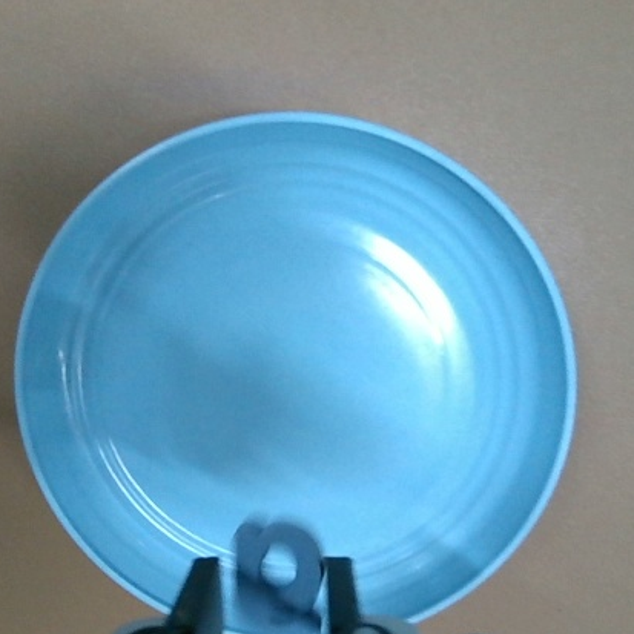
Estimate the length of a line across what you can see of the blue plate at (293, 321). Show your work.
Physical span ≈ 19.3 cm
Edge pixels: (24, 441), (564, 311)
Apparent span = √((564 - 24)² + (441 - 311)²) = 555 px
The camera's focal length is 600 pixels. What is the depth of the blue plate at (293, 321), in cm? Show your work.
Distance from the camera = focal length × physical span / apparent span = 600 × 19.3 / 555 = 20.9 cm
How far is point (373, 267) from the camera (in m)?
0.212
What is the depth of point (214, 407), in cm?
22.7
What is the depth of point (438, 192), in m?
0.195
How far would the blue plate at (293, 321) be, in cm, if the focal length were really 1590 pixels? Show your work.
Distance from the camera = focal length × physical span / apparent span = 1590 × 19.3 / 555 = 55.3 cm
